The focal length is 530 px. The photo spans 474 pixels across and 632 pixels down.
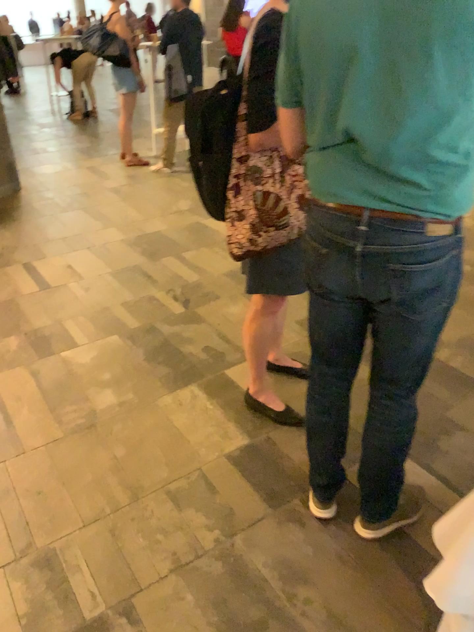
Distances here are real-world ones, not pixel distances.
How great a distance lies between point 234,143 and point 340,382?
75 centimetres

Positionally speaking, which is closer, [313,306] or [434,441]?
[313,306]

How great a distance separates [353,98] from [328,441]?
37.2 inches

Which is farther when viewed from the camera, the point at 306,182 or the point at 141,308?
the point at 141,308

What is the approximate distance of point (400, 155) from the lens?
1.07 meters

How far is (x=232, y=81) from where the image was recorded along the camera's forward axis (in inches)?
58.9

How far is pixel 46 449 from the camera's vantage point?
1958mm

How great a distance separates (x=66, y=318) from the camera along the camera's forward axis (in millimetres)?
2781

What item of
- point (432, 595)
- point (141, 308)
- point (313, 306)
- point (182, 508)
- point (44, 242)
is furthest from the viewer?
point (44, 242)

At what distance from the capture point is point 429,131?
3.37 ft

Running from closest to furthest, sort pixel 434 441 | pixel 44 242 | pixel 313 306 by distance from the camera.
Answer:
pixel 313 306, pixel 434 441, pixel 44 242

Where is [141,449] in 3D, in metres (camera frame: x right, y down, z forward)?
(-0.35, 0.52, 1.95)

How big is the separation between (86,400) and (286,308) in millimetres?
919

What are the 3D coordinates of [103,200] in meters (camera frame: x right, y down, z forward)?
(-1.13, -0.94, 4.51)

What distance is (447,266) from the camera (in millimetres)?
1124

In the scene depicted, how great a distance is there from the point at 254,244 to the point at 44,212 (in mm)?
3162

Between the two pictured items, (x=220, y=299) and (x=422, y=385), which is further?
(x=220, y=299)

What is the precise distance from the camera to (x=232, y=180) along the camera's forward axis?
1.60 m

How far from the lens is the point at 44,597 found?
4.84 feet

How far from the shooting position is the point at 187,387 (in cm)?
226

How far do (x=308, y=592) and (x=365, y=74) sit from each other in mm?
1326

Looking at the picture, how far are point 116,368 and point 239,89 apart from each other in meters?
1.39

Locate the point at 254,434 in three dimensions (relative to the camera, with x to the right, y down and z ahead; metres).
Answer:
(0.07, 0.48, 2.00)
